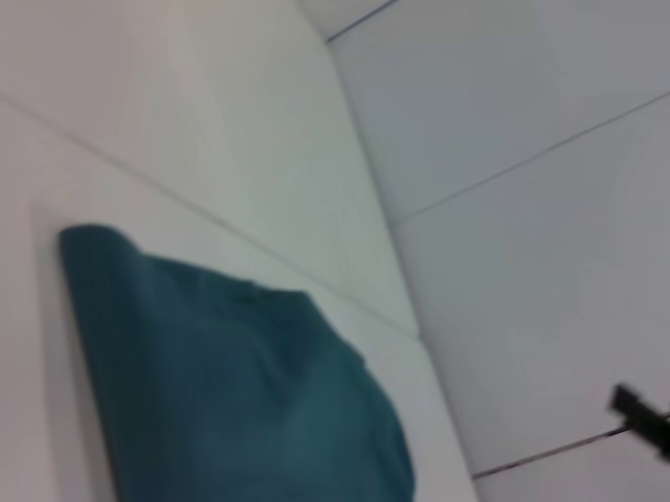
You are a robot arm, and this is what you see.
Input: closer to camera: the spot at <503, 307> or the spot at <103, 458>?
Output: spot at <103, 458>
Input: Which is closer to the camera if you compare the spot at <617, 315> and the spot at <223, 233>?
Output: spot at <223, 233>
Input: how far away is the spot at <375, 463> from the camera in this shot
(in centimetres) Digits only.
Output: 52.5
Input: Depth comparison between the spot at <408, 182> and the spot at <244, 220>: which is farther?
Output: spot at <408, 182>
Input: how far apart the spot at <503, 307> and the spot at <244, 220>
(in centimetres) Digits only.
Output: 45.5
